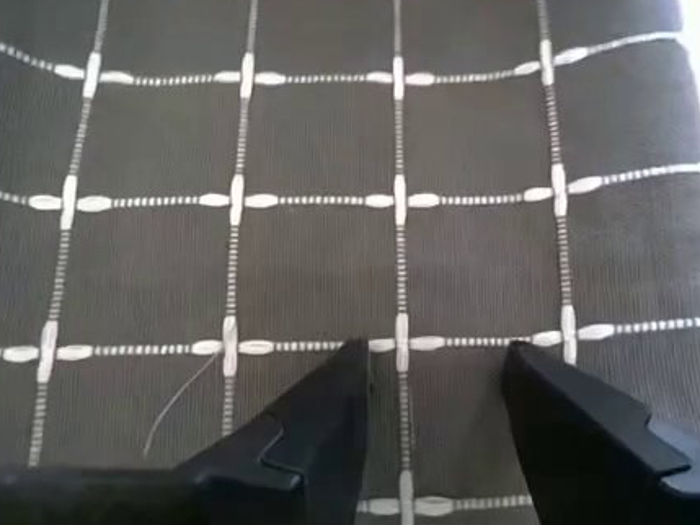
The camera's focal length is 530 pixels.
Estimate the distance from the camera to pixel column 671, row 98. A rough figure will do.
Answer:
I'd say 111 millimetres.
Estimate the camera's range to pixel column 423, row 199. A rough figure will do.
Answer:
Roughly 116 millimetres.
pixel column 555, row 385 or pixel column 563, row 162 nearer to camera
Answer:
Closer: pixel column 555, row 385
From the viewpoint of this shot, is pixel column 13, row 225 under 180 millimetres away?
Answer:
Yes
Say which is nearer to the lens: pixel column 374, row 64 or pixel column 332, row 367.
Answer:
Pixel column 332, row 367, by the look of it.
